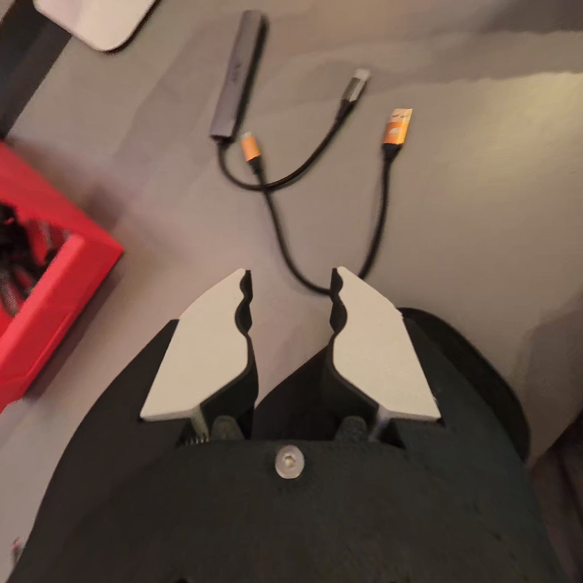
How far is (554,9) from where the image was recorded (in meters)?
0.18

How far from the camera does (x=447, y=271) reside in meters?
0.18

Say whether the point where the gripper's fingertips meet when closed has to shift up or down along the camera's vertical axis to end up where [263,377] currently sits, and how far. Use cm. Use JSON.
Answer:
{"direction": "down", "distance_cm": 8.0}

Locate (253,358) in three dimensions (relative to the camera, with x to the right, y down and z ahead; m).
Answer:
(-0.012, 0.021, 0.077)

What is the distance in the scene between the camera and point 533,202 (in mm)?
169

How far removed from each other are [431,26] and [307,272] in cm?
21.9

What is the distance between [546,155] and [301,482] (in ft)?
0.82

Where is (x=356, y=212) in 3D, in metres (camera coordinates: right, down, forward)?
(0.051, -0.063, 0.193)

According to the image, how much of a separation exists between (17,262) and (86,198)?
3.32 inches

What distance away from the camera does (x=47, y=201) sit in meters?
0.20

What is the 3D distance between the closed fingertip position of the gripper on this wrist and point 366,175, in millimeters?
114

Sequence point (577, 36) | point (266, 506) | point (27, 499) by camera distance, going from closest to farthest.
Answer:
point (266, 506) → point (577, 36) → point (27, 499)

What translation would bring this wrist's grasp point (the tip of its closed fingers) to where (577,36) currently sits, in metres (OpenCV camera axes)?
(0.202, -0.169, 0.030)

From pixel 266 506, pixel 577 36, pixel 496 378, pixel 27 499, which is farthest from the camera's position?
pixel 27 499

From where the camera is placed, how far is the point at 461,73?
0.19 m

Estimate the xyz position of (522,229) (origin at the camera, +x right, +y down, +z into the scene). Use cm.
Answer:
(15.9, -4.3, 16.9)

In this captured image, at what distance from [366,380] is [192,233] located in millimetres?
204

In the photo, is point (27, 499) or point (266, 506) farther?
point (27, 499)

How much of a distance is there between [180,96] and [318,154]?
15.6 cm

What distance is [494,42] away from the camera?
184 millimetres

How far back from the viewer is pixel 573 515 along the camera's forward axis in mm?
163

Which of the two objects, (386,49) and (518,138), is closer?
(518,138)

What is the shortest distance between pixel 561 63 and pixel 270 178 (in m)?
0.22

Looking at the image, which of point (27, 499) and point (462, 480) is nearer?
point (462, 480)

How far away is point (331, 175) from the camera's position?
0.20 metres

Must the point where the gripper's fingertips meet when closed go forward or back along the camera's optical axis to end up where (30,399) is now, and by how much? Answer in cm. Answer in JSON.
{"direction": "forward", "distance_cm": 9.8}

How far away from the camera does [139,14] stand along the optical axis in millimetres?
252
